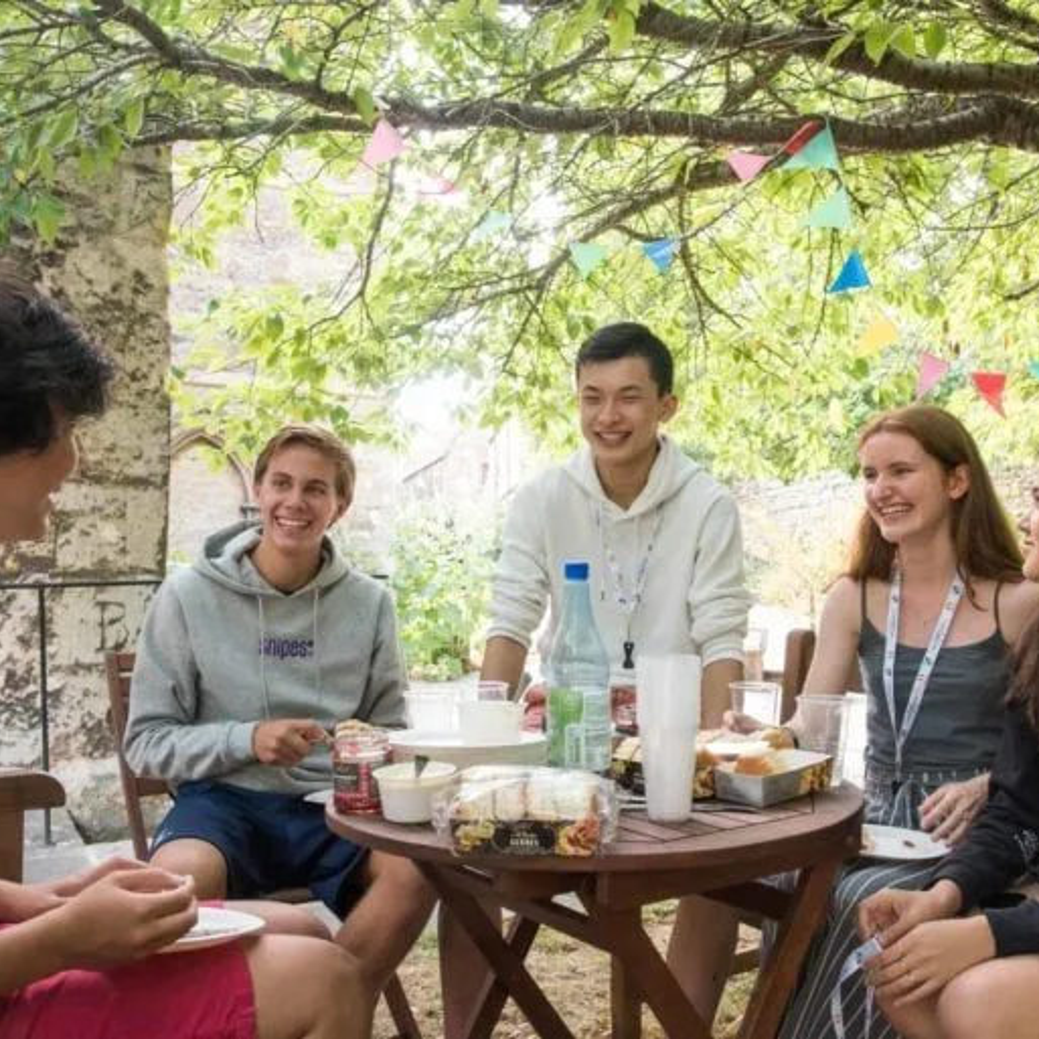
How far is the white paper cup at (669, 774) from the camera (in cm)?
186.9
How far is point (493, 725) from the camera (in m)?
2.064
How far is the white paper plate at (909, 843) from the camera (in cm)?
221.1
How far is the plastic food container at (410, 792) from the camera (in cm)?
190.0
